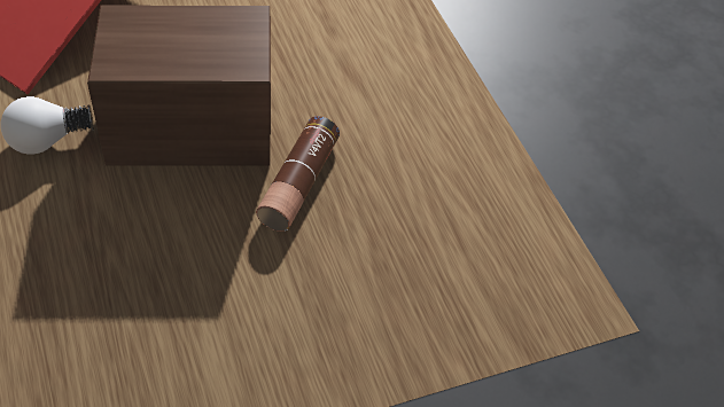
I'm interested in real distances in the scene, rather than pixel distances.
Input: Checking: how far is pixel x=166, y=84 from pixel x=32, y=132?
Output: 81mm.
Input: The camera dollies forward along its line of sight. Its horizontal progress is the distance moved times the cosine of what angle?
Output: 53°.
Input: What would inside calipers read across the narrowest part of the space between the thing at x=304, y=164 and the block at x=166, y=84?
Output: 9mm.
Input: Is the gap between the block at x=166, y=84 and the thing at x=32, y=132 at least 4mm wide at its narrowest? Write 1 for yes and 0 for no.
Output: 1
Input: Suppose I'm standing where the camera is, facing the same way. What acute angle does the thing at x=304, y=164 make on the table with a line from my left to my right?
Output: 69°.
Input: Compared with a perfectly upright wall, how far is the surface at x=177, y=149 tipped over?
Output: 0°.
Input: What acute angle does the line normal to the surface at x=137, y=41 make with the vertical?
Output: 0°.
